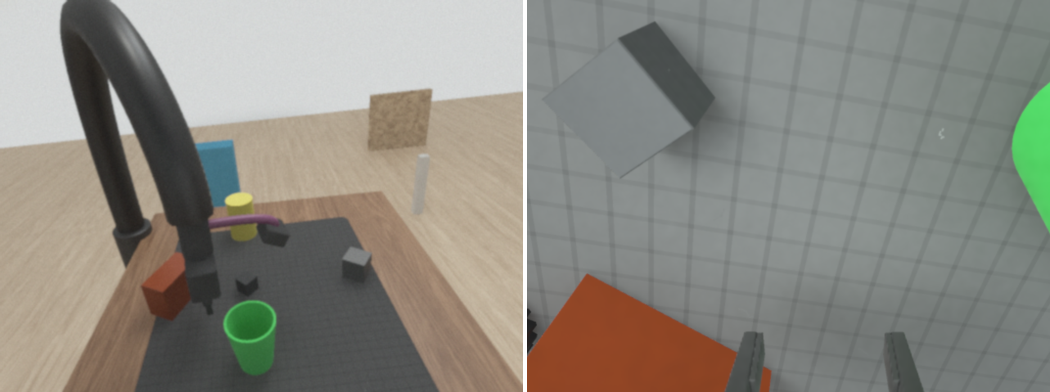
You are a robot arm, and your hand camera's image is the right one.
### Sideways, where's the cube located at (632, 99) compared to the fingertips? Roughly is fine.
Maybe 5 centimeters left.

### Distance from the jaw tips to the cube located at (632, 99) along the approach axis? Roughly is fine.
Still 1 centimeter.

